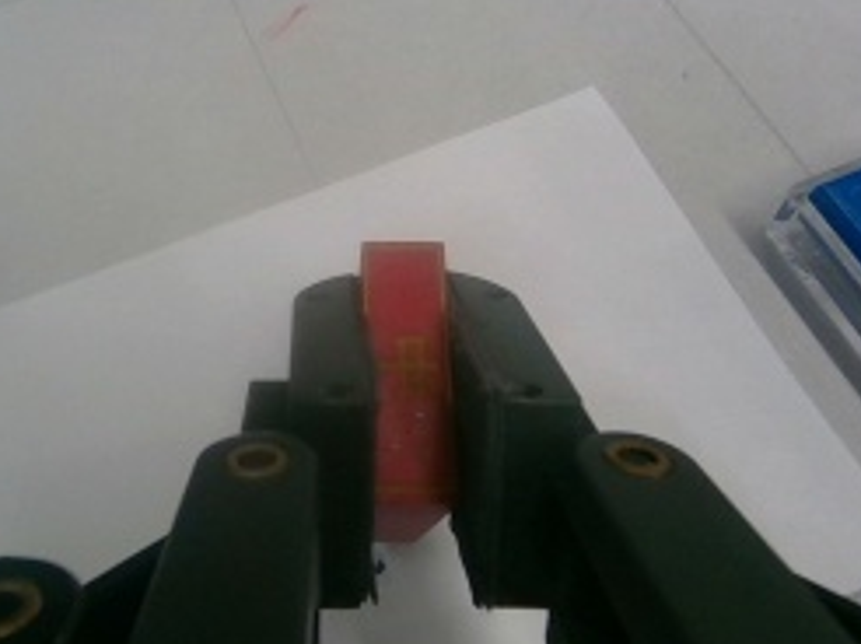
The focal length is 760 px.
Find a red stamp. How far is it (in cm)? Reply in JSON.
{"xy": [404, 386], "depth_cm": 9.2}
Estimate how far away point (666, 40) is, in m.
0.17
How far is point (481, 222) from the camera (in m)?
0.15
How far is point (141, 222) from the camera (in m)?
0.16
